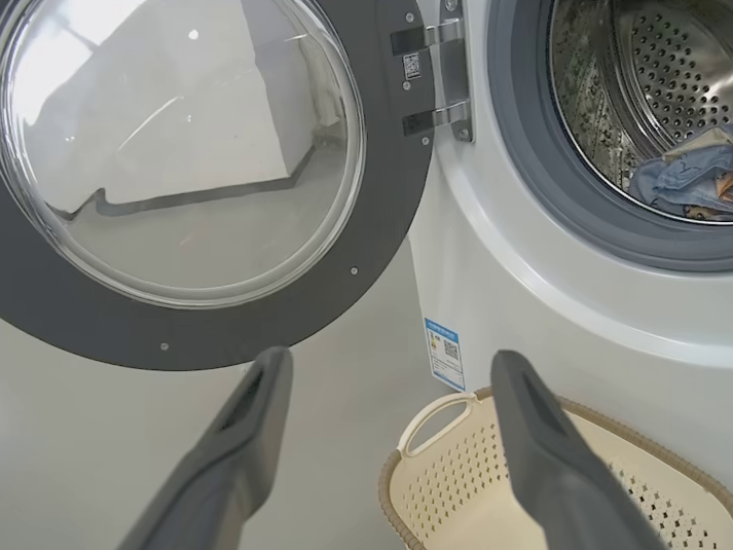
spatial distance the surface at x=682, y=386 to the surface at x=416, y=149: 31.1 centimetres
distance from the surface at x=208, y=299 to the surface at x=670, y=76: 59.2 centimetres
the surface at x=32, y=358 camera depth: 102.5 centimetres
